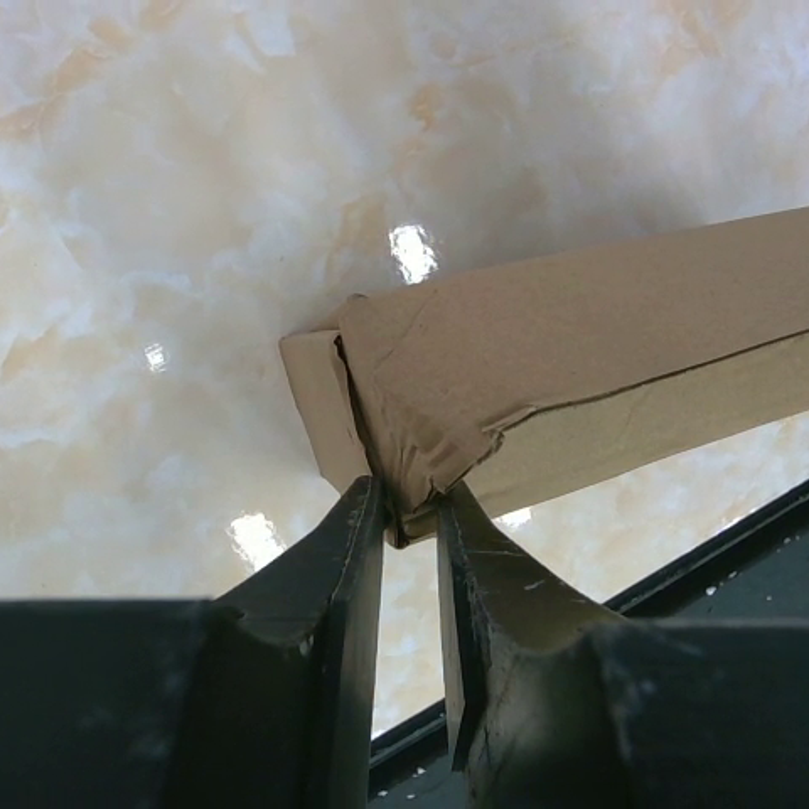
[request] Please say whether the box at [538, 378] lies to the right of the robot's hand.
A. No
B. Yes
[reply] B.
